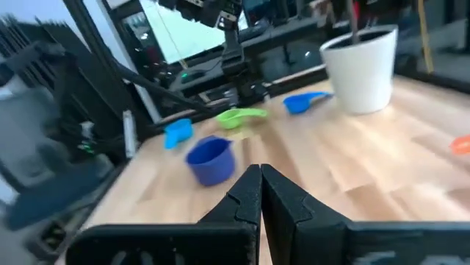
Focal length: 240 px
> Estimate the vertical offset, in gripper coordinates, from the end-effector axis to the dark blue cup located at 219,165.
5.3 in down
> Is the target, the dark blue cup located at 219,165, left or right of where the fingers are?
left
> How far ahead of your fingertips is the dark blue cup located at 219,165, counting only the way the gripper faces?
10.1 in
